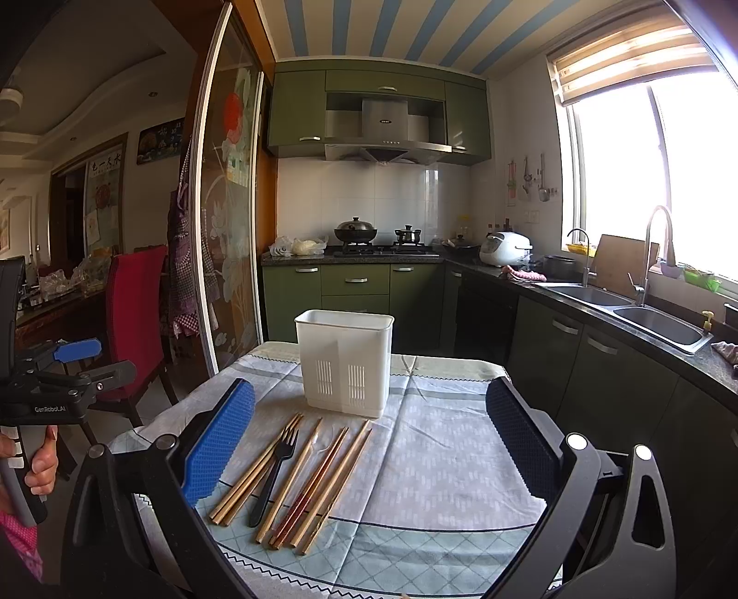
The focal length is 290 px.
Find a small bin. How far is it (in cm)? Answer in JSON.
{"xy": [344, 348], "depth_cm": 41.0}
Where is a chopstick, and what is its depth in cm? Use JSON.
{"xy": [267, 523], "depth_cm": 22.9}
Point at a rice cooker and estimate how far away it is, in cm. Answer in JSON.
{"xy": [506, 248], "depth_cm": 152.1}
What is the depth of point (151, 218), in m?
2.128
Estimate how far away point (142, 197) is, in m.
2.058
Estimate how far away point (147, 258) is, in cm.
91.5
